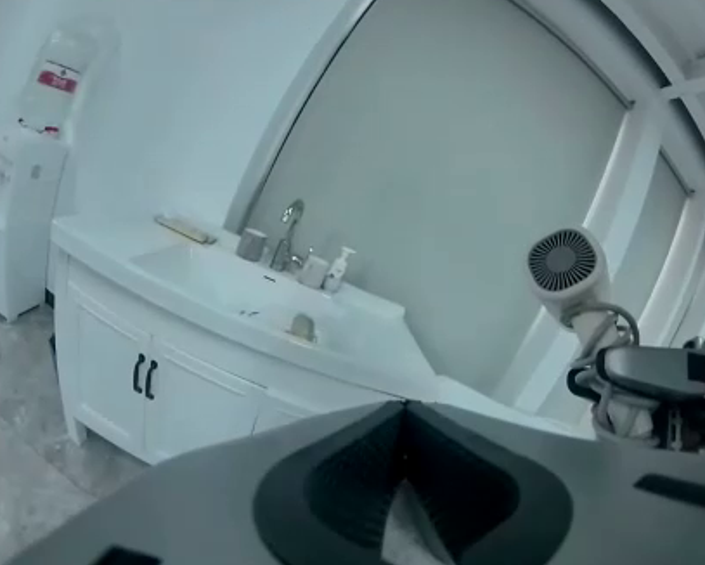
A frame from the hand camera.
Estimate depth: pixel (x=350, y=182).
42.9 inches.
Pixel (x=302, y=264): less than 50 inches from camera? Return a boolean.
True
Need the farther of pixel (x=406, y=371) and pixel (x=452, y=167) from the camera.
Pixel (x=452, y=167).
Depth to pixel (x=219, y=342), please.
21.4 inches.
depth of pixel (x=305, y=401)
22.9 inches.
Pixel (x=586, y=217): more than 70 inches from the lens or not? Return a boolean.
False
